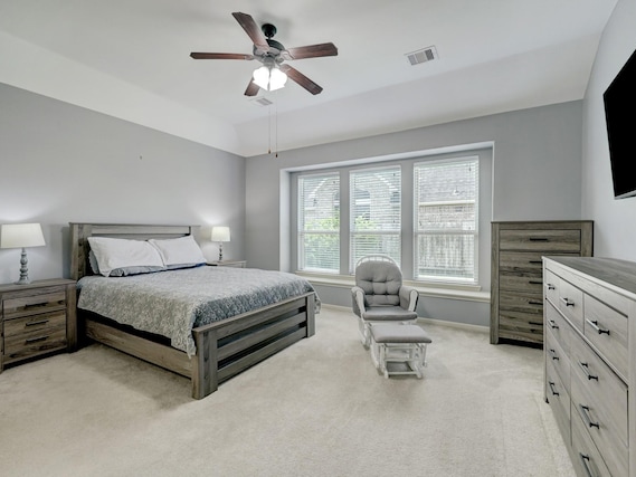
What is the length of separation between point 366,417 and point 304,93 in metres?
3.73

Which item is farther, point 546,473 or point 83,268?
point 83,268

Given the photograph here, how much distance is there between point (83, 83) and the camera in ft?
11.7

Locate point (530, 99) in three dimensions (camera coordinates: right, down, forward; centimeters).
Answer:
(247, -161, 326)

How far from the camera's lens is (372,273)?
146 inches

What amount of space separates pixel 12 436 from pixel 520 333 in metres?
4.34

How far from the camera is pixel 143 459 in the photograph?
1.69 m

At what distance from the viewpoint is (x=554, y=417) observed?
1.87 meters

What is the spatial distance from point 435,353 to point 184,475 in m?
2.44

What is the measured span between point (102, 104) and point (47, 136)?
0.74 metres

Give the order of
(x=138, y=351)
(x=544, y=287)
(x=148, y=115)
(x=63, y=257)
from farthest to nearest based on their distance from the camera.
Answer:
(x=148, y=115)
(x=63, y=257)
(x=138, y=351)
(x=544, y=287)

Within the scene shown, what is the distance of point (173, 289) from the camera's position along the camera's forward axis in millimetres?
2729

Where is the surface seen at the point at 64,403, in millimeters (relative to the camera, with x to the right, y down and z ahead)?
(-1892, 1240, 2276)

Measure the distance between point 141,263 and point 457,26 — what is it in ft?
13.8

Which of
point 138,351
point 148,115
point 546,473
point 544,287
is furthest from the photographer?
point 148,115

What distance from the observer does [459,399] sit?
7.17ft

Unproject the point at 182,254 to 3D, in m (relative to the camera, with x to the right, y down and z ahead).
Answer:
(-1.90, 0.22, 4.23)

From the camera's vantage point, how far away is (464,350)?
3.09 meters

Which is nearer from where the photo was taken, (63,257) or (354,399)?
(354,399)

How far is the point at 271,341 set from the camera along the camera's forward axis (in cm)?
308

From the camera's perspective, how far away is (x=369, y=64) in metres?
3.19

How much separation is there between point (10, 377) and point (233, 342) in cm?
201

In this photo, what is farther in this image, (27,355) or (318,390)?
(27,355)
